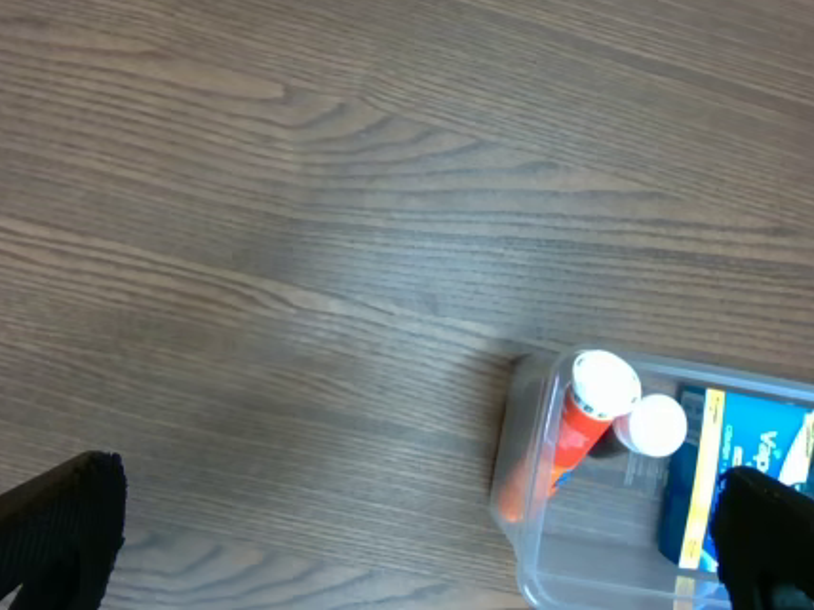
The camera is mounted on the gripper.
the white cap at pixel 649,430 ↔ the container at pixel 590,561 distance ... 16cm.
the white cap at pixel 649,430 width estimate ... 3cm.
larger camera distance the container at pixel 590,561 or the white cap at pixel 649,430 ... The container.
